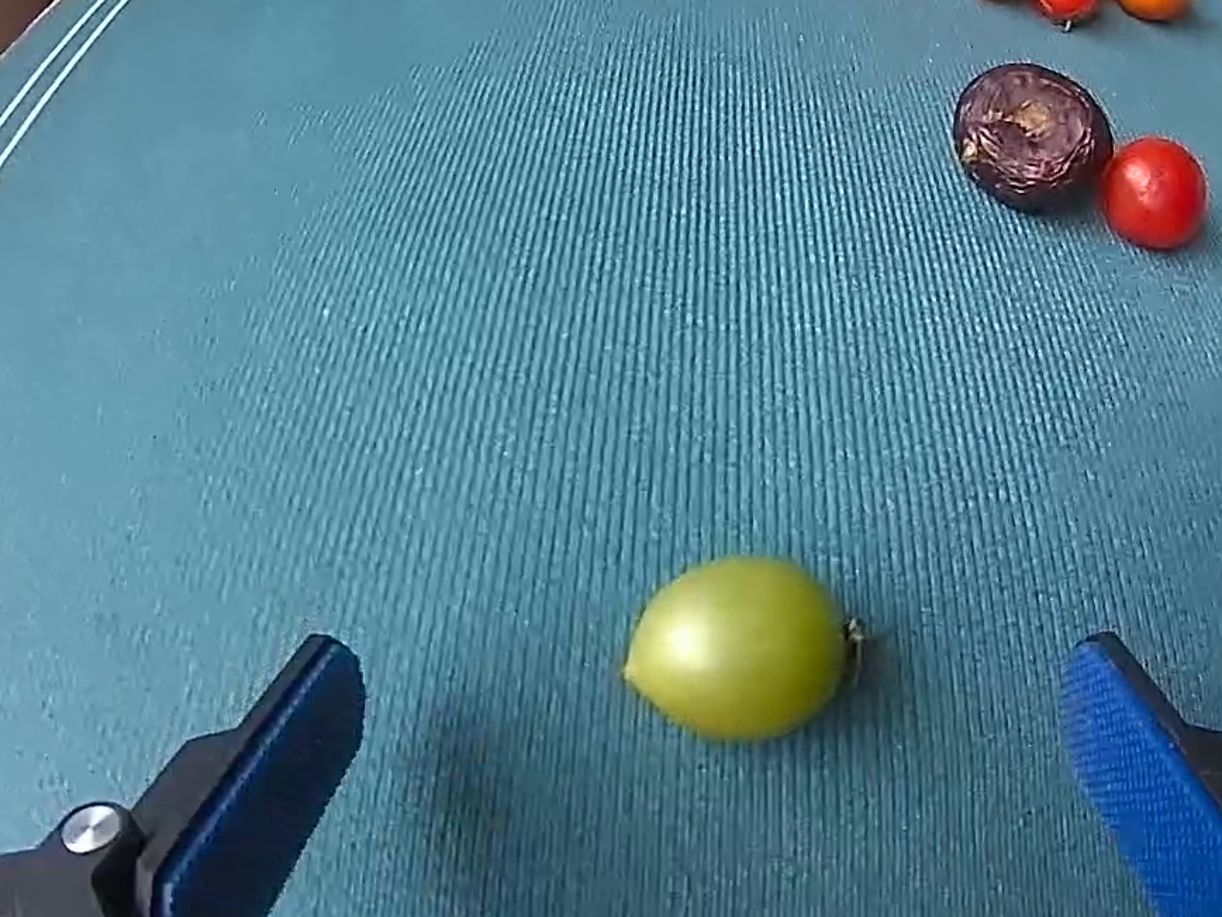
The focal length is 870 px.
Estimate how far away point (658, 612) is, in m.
0.121
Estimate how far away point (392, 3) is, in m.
0.257
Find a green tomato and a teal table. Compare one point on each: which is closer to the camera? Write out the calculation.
Green tomato: at (739, 645), depth ≈ 11.5 cm
Teal table: at (431, 326), depth ≈ 17.3 cm
Comparison: 11.5 < 17.3
Closer to the camera: green tomato
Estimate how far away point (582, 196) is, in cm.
20.0
